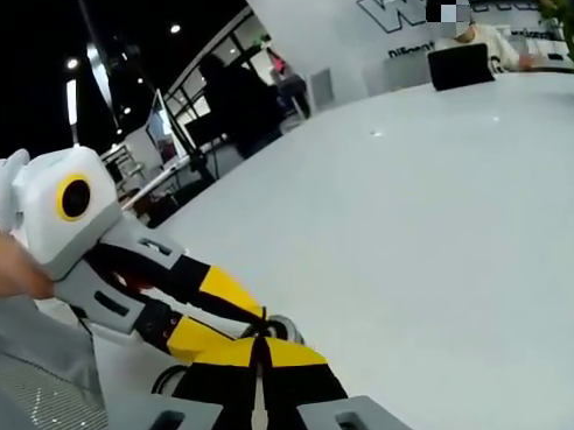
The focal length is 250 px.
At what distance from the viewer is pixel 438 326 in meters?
0.111

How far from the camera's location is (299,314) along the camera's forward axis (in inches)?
6.66

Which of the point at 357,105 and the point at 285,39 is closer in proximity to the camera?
the point at 357,105

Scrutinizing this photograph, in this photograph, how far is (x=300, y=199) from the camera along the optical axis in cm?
34.5

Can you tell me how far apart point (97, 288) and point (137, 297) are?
27 millimetres

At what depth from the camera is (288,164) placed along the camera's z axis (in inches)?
21.18

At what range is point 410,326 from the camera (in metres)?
0.121

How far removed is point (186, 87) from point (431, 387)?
16.228 ft

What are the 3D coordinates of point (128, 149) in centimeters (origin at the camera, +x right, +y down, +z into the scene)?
(-307.2, -130.6, 400.2)

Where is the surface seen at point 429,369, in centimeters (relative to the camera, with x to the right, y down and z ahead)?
(7.6, 7.8, 9.2)

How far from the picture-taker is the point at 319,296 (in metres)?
0.176

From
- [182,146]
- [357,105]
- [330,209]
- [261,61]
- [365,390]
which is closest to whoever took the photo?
[365,390]

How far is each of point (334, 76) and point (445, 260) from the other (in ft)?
8.462

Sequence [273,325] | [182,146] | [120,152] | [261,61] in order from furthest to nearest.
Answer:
[120,152], [261,61], [182,146], [273,325]

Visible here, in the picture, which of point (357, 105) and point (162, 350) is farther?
point (357, 105)

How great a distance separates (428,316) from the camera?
0.394 feet

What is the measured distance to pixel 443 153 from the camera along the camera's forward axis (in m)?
0.275

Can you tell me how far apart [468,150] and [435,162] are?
5.5cm

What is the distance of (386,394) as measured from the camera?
0.303 feet

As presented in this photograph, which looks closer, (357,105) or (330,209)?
(330,209)

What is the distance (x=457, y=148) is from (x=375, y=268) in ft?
0.754

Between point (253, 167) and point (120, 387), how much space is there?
611 mm

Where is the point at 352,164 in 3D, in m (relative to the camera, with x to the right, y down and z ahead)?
(0.105, -0.078, 0.373)
